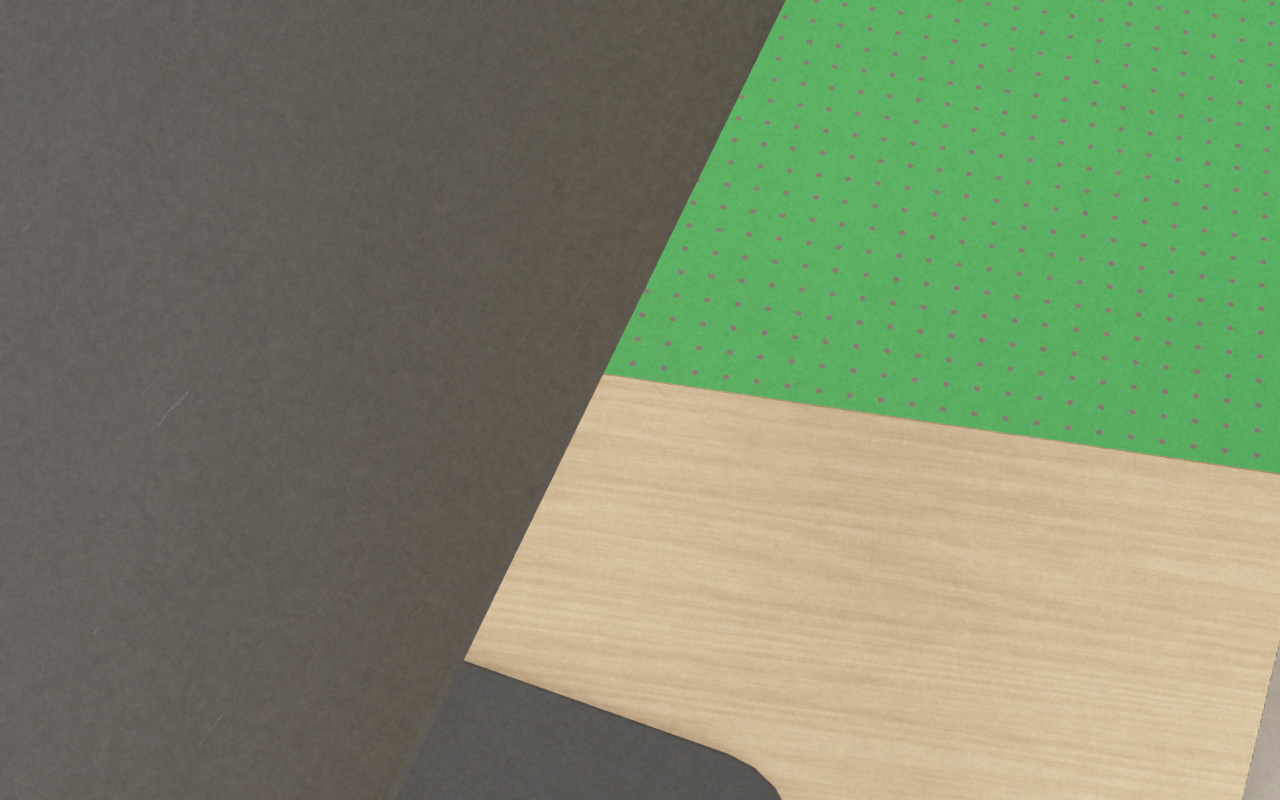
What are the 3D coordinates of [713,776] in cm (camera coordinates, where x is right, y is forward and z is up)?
(1.9, 80.9, -9.8)

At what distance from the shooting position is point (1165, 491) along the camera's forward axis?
88.3 cm

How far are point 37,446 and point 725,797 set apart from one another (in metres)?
0.414

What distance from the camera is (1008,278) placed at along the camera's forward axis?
185.6 centimetres

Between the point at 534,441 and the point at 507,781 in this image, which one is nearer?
the point at 534,441

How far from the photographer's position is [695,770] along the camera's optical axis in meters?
0.809

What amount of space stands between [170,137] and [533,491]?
32.4 cm

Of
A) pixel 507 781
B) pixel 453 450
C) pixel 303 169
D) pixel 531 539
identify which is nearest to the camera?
pixel 303 169

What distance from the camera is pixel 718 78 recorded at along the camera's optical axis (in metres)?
0.801

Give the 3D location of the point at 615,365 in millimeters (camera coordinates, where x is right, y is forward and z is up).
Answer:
(-14, 1803, 20)

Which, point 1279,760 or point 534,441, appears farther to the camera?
point 534,441

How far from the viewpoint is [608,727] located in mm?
816

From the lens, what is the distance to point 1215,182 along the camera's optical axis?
1.910 m

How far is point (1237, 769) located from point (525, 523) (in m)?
0.215

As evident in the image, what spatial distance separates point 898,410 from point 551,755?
39.47 inches

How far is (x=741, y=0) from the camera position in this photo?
0.797 m

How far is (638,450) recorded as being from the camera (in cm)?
88.2

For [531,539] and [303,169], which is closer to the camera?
[303,169]

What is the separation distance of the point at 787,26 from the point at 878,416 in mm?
1103

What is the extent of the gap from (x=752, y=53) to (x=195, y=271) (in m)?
0.403

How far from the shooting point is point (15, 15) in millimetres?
364

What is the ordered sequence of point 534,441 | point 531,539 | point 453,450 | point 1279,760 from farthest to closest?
1. point 531,539
2. point 534,441
3. point 453,450
4. point 1279,760

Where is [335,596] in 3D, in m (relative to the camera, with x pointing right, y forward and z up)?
(-0.058, 0.594, -0.038)
